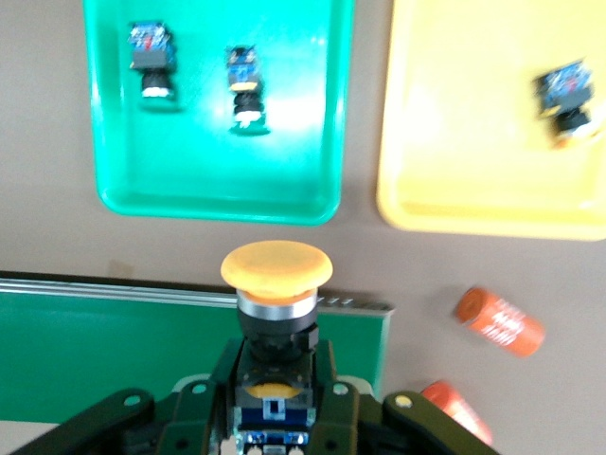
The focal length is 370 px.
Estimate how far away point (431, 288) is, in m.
0.423
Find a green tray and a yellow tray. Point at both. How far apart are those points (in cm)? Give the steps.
Green tray: at (171, 160), depth: about 39.4 cm
Yellow tray: at (472, 165), depth: about 38.8 cm
Offset in the image plane: about 32.1 cm
Depth offset = 39.4 - 38.8 = 0.6 cm
Distance = sqrt(offset in the image plane^2 + depth offset^2) = sqrt(32.1^2 + 0.6^2) = 32.1 cm
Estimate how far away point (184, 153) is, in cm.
39.2
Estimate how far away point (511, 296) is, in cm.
42.3
